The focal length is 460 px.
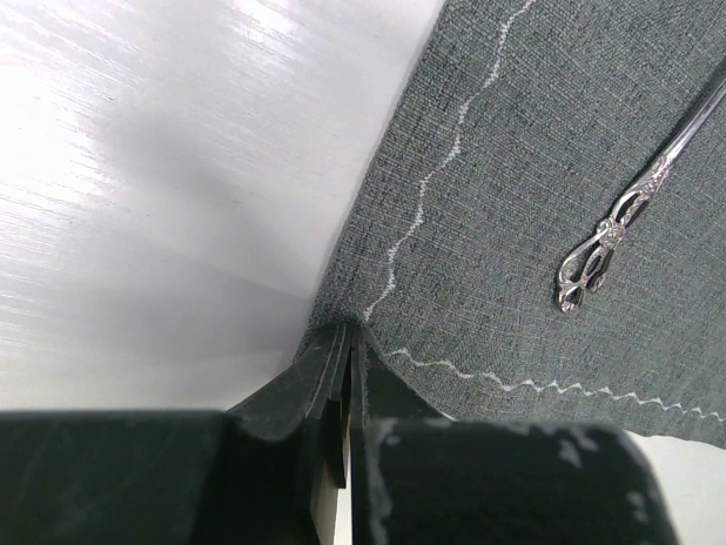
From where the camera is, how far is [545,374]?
7.50 inches

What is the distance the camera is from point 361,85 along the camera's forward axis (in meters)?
0.115

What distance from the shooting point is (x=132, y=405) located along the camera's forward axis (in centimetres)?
13.1

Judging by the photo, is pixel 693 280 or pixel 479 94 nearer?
pixel 479 94

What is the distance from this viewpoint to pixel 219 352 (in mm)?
134

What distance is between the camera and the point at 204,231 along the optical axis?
0.386 feet

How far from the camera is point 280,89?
0.109 meters

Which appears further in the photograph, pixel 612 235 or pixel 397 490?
pixel 612 235

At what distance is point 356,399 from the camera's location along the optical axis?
0.085 m

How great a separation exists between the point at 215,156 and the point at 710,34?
158mm

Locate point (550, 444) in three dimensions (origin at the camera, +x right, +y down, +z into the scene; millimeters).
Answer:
(13, 12, 32)

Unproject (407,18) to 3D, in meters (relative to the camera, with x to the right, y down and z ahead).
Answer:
(0.011, -0.062, 0.112)

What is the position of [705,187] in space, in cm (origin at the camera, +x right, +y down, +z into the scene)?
(13.3, -3.3, 17.6)

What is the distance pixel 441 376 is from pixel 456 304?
3.0cm

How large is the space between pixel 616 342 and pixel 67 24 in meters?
0.216

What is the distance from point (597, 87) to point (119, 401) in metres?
0.169

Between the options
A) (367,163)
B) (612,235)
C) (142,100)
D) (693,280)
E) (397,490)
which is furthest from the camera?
(693,280)

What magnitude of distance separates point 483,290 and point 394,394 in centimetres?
8.1

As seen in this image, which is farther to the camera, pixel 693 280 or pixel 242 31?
pixel 693 280

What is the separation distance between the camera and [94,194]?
0.105 meters

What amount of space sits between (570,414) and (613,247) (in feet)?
0.275

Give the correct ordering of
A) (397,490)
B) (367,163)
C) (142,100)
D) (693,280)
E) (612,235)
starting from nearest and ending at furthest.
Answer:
1. (397,490)
2. (142,100)
3. (367,163)
4. (612,235)
5. (693,280)

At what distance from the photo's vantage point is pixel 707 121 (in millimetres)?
162
